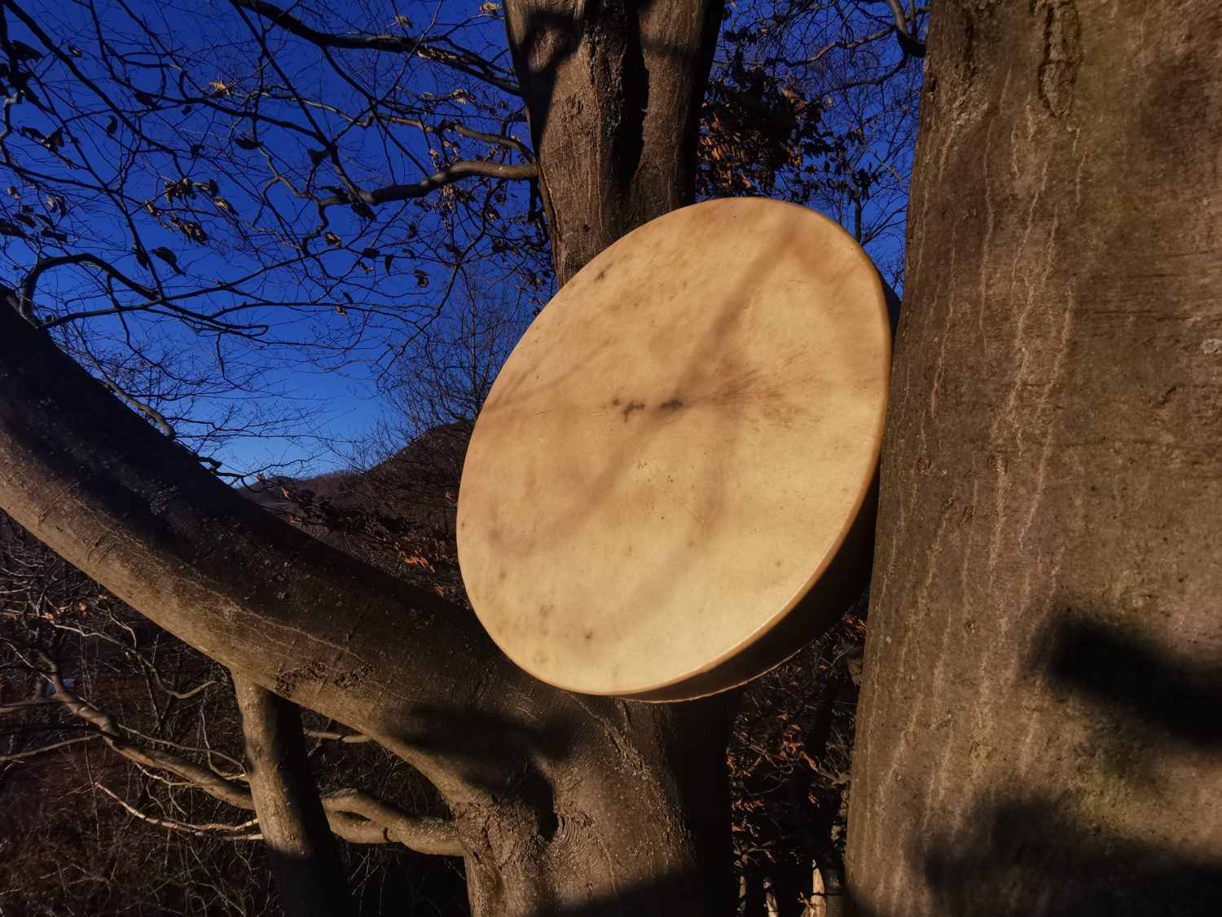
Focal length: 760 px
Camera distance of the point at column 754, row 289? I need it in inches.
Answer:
About 23.0 inches.
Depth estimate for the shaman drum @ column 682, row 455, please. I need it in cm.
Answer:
About 56.5 centimetres.
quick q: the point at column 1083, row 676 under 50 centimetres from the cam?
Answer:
Yes.
